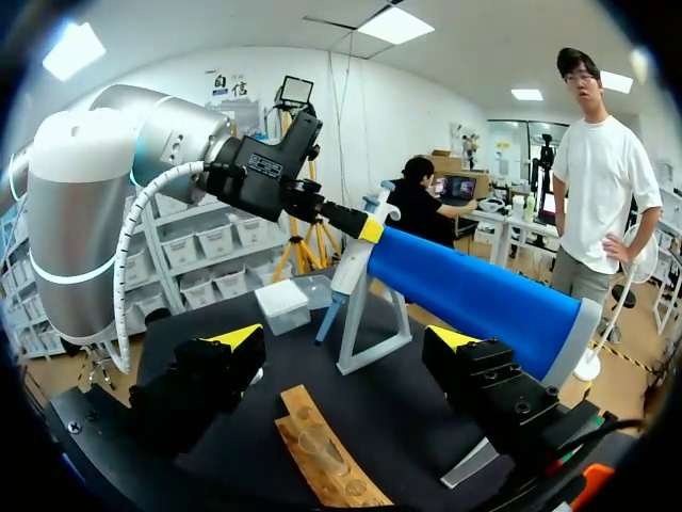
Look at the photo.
Depth check: is the surface at [331, 77] in front of the pipette @ [346, 273] from the camera's point of view? Yes or no?
No.
Now determine: the surface at [485, 124] or the surface at [441, 152], which is farther from the camera?
The surface at [485, 124].
Checking: how far is the surface at [477, 242] from my camera right now?
283 centimeters.
Find the real distance, not the image one, between the surface at [441, 152] and the pipette @ [346, 273].
382 centimeters.
in the picture how much farther away the surface at [434, 207] is than the surface at [395, 245]
113 centimeters.
In this picture, how far from the camera is the surface at [288, 145]?
18 centimeters.
